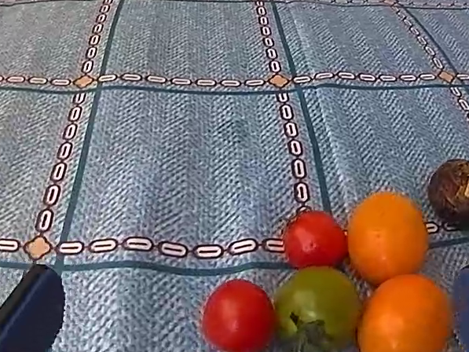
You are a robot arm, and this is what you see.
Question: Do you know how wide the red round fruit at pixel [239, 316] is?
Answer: 2.7 centimetres

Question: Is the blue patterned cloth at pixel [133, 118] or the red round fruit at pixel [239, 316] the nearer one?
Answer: the red round fruit

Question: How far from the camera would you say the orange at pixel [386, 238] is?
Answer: 19.2 centimetres

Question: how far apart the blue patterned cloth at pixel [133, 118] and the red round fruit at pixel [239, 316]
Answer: 14.6 centimetres

